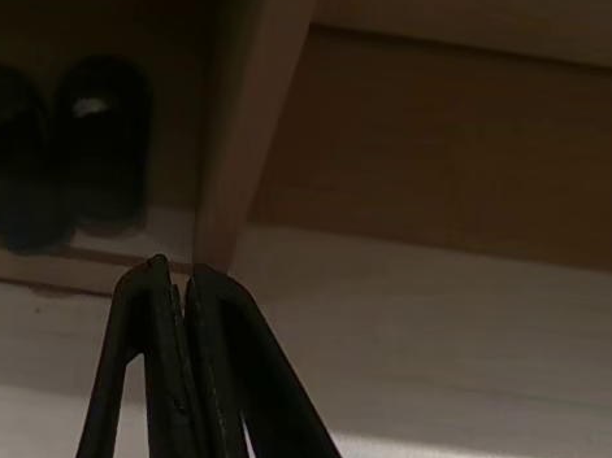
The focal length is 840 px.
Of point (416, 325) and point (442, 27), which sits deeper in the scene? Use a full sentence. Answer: Of point (416, 325) and point (442, 27), the one sitting further away is point (442, 27).
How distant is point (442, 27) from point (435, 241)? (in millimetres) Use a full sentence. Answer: Taking depth into account, point (435, 241) and point (442, 27) are 379 millimetres apart.
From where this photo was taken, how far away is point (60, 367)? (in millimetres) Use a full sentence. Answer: Point (60, 367) sits 824 millimetres from the camera.
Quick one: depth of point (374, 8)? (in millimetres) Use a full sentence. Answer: Relative to the camera, point (374, 8) sits at a depth of 1264 millimetres.
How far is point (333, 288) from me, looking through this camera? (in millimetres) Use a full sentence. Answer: In this image, the depth of point (333, 288) is roughly 987 millimetres.
